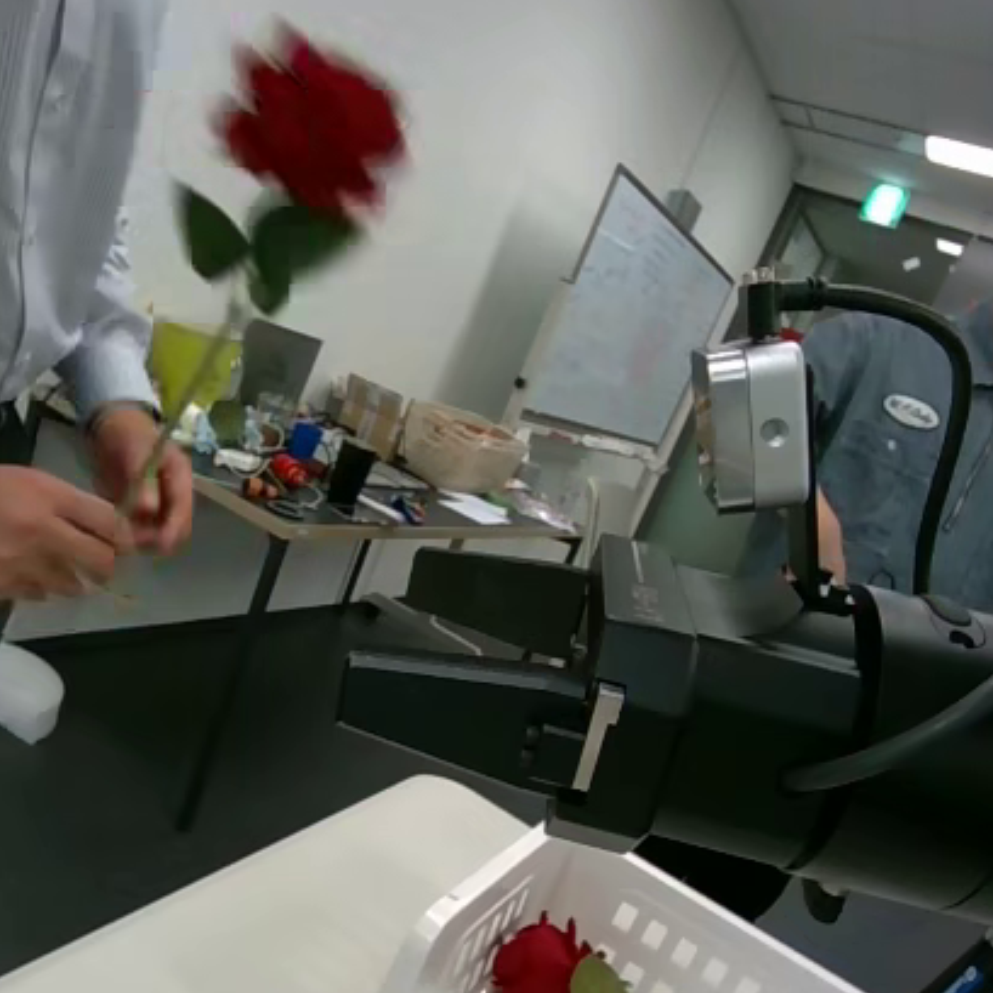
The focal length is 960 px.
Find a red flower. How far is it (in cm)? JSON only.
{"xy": [532, 977], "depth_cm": 64.4}
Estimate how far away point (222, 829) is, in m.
2.10
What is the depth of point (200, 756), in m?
2.03
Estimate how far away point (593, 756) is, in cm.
24.0
